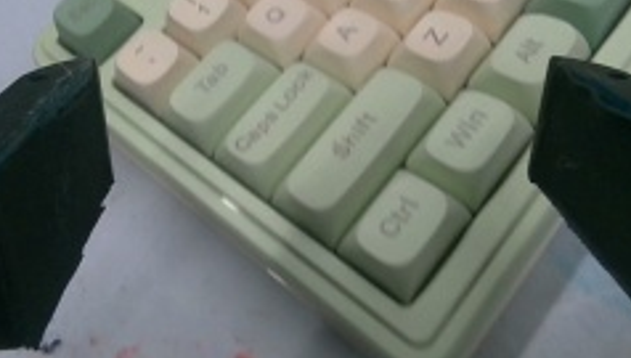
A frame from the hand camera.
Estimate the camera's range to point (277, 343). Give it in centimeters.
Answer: 13.9 centimeters
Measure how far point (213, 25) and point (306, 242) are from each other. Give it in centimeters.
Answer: 6.1 centimeters
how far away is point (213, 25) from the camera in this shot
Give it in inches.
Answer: 5.6 inches
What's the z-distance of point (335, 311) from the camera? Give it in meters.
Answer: 0.118 meters
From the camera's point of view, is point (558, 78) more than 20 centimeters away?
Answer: No
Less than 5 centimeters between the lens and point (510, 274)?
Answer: No
